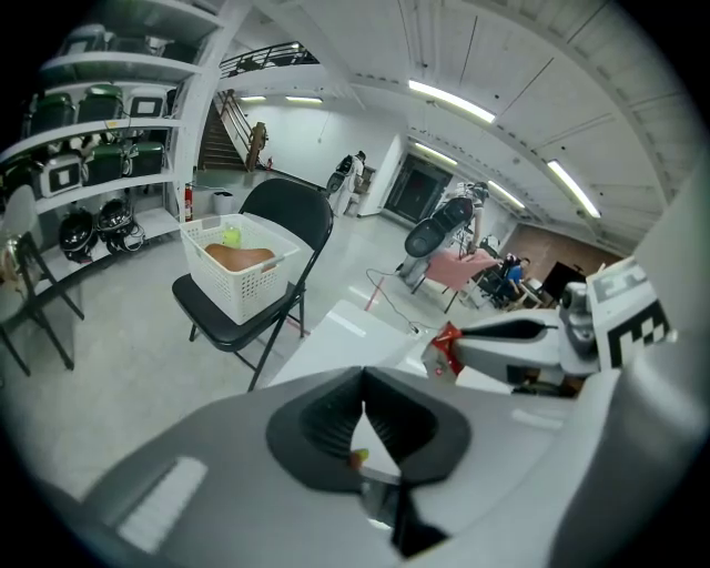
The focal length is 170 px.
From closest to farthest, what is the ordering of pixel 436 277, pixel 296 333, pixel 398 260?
pixel 296 333 → pixel 436 277 → pixel 398 260

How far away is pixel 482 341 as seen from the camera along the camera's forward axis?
0.426ft

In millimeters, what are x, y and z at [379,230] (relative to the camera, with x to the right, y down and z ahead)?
(474, -1286, 3941)

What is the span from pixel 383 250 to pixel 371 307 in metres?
1.63

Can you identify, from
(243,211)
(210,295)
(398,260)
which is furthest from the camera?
(398,260)

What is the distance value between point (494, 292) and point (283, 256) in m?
2.98

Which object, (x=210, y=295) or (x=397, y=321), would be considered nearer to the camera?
(x=210, y=295)

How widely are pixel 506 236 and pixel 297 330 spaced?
22.120ft

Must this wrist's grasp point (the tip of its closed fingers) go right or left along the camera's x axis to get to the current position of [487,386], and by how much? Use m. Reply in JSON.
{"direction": "right", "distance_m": 0.569}

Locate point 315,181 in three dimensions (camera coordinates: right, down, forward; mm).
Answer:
(-1242, -2824, 4139)

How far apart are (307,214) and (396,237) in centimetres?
366.2

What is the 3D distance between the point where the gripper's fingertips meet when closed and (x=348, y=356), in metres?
0.42

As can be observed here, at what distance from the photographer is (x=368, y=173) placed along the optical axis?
3.64 meters

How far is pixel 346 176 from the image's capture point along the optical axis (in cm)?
305.5

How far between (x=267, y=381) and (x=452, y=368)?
0.86 m

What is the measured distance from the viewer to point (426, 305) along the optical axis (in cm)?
186.7

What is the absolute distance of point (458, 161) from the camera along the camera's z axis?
3541 mm

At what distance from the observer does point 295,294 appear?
57.1 cm

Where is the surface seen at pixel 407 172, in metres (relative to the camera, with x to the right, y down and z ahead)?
(1.638, -3.844, 5.075)

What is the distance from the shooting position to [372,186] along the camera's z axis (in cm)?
378.0

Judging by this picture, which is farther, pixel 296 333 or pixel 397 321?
pixel 397 321

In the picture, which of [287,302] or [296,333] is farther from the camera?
[296,333]

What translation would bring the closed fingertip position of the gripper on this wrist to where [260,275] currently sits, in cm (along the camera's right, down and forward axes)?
(-27.5, -7.3, 29.7)

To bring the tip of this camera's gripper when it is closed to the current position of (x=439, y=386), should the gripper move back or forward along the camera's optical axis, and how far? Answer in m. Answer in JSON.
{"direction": "back", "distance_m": 0.038}

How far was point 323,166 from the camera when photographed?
3918 millimetres

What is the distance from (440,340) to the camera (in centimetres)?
15.8

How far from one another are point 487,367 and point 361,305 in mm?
1309
